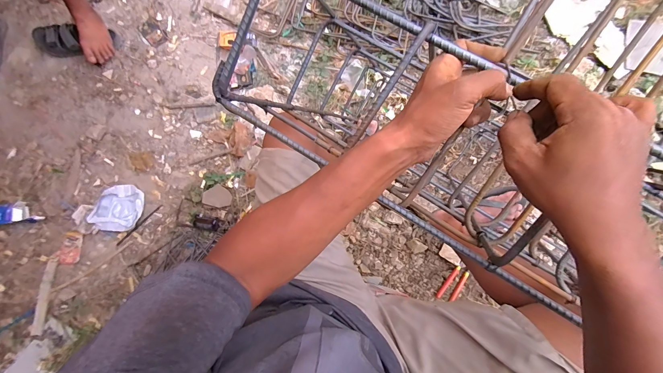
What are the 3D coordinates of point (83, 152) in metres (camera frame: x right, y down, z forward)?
(-0.860, -0.116, 0.980)

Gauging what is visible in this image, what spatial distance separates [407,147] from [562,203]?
126mm

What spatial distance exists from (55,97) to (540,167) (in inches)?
56.92

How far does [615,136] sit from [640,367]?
16.5 cm

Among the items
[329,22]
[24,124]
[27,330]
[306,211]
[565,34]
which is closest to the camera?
[306,211]

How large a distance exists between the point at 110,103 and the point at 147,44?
28.7 centimetres

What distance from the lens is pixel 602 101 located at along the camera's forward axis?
19.6cm

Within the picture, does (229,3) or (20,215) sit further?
(229,3)

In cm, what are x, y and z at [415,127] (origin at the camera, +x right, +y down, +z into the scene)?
(7.8, -5.5, 26.4)

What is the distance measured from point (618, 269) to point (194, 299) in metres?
0.325

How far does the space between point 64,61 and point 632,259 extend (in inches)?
61.17

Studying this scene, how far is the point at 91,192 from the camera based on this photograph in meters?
0.977

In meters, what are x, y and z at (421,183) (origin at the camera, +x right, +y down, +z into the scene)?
(0.104, -0.003, 0.325)

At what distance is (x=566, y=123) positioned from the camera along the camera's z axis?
0.207 meters

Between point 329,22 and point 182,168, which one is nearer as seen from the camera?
point 329,22

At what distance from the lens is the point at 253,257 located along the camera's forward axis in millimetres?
288

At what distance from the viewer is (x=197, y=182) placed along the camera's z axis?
1012 mm

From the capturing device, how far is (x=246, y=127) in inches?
41.73

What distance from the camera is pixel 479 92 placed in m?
0.242

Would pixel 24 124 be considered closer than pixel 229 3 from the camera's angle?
Yes

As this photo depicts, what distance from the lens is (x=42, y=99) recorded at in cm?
101.5

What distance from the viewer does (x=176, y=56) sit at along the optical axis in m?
1.133

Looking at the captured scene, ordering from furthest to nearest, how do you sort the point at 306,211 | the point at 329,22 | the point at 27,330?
the point at 27,330, the point at 329,22, the point at 306,211
